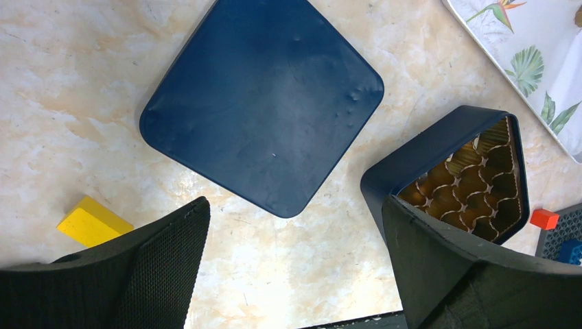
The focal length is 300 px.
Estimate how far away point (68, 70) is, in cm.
22.6
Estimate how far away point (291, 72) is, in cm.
27.8
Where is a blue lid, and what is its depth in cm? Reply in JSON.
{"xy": [265, 99], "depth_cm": 27.9}
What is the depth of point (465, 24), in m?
0.325
